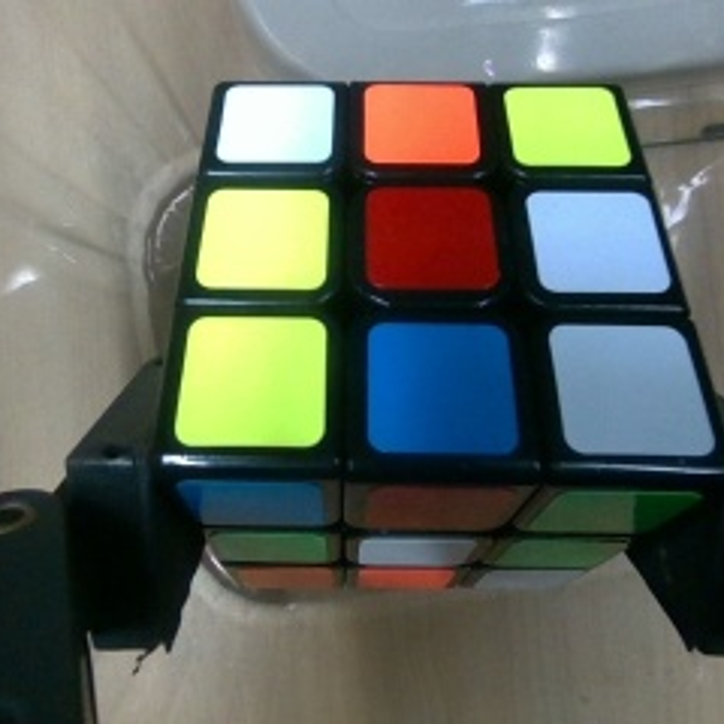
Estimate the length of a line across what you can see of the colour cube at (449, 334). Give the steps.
Real span ~ 5.9 cm
Edge pixels: (173, 334), (695, 334)
Span in pixels = 695 - 173 = 522 px
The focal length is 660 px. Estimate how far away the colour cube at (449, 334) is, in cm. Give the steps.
Depth = focal length * real span / span in pixels = 660 * 5.9 / 522 = 7.5 cm
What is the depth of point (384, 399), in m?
0.070
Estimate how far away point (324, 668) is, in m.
0.182
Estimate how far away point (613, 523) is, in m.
0.076
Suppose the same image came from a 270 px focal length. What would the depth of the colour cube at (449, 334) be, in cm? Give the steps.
Depth = focal length * real span / span in pixels = 270 * 5.9 / 522 = 3.1 cm
